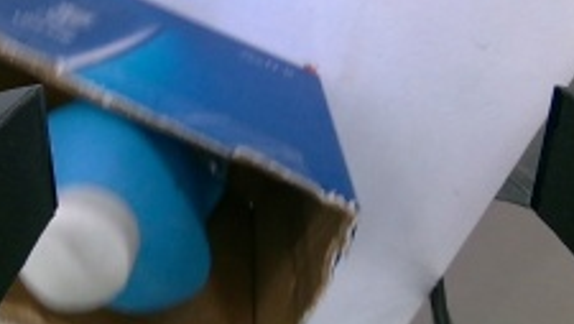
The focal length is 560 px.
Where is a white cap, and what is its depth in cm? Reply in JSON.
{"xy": [82, 251], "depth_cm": 16.7}
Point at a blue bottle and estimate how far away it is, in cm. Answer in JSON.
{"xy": [139, 197], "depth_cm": 17.9}
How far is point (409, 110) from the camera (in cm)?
34.7
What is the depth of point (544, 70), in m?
0.337
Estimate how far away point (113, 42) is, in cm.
22.3
